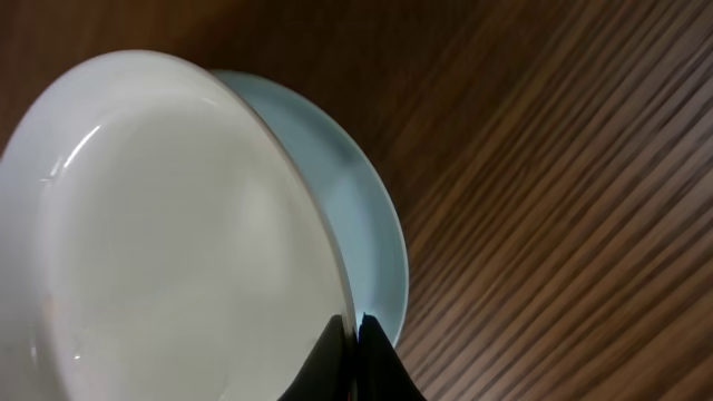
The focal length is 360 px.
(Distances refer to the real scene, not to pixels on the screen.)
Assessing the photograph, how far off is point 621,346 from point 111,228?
210 mm

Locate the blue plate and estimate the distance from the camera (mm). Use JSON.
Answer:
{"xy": [373, 212], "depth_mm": 173}

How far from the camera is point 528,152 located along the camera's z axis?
0.497 ft

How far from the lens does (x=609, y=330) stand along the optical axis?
0.157 meters

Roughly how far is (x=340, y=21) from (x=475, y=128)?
0.250 ft

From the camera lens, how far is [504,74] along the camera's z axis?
0.148m

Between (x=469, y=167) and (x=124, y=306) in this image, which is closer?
(x=124, y=306)

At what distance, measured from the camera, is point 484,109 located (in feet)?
0.501

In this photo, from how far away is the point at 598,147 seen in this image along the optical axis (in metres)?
0.145

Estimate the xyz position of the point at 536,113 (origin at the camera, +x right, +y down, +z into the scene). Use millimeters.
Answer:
(75, -35, 148)

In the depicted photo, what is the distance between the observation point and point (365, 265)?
17.8 cm

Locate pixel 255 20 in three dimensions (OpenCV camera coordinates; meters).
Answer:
(-0.046, -0.085, 0.171)

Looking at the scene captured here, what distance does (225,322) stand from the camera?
4.37 inches

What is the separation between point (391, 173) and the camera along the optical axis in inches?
6.61

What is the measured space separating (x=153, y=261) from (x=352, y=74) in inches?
4.37

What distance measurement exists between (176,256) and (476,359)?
0.144 meters

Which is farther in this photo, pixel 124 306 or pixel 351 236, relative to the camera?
pixel 351 236

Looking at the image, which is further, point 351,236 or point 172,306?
point 351,236
